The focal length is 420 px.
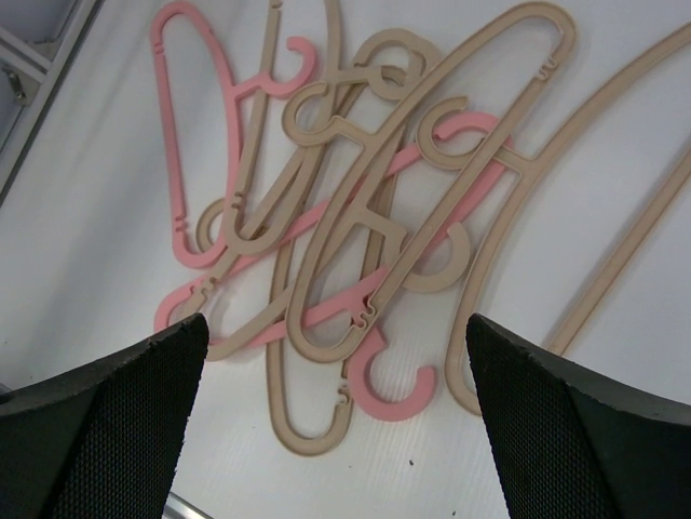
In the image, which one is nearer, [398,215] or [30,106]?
[398,215]

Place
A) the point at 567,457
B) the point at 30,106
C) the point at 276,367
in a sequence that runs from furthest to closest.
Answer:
the point at 30,106 → the point at 276,367 → the point at 567,457

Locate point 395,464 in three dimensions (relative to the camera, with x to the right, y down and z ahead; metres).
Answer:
(0.044, 0.177, 0.371)

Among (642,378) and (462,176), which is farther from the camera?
(462,176)

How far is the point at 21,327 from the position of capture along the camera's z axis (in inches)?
21.81

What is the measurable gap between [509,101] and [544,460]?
407 millimetres

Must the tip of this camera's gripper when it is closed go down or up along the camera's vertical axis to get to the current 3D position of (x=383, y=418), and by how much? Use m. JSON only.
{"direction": "down", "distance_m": 0.117}

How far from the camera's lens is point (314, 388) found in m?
0.410

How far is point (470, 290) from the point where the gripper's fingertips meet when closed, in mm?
256

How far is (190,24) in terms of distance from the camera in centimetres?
60.6

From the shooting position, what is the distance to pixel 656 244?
1.153 feet

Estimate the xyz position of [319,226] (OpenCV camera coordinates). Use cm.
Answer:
(-2.6, -3.6, 42.2)

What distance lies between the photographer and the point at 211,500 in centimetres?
41.3

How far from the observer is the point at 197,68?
1.892ft

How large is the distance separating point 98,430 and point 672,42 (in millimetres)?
518

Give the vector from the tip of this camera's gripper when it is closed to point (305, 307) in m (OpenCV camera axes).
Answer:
(-0.036, 0.023, 0.267)

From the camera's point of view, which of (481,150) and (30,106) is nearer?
(481,150)

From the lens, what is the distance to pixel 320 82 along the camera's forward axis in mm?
473

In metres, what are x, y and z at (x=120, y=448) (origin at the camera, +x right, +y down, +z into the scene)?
(-0.049, 0.040, 0.090)

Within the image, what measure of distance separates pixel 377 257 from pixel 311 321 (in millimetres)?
90

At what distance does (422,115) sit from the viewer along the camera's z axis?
43.0 cm

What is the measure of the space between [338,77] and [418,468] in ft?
1.342

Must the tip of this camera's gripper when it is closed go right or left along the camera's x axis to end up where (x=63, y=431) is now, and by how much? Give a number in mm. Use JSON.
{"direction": "left", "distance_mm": 45}

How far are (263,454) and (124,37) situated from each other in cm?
64.0

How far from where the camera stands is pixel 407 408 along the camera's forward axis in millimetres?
370

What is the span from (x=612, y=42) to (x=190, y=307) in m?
0.502

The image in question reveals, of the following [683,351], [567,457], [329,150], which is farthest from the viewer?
[329,150]
